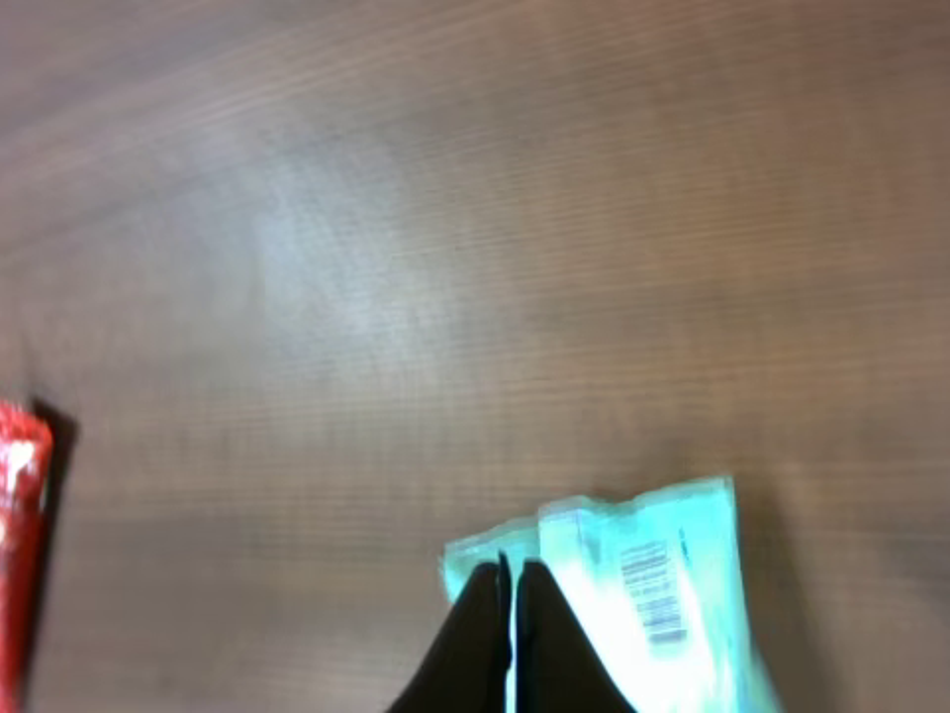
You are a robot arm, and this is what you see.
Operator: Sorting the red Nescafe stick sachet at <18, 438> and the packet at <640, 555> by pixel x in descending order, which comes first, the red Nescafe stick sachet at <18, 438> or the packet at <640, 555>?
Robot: the packet
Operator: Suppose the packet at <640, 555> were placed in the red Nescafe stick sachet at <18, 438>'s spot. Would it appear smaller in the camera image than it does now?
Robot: yes
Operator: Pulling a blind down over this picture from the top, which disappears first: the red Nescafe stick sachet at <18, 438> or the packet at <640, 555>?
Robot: the red Nescafe stick sachet
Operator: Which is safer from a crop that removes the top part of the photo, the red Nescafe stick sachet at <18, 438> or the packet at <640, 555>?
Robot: the packet
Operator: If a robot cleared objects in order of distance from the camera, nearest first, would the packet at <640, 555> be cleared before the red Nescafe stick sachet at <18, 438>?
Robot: yes
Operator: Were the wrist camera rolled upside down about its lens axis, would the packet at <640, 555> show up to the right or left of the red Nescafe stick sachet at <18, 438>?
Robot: left
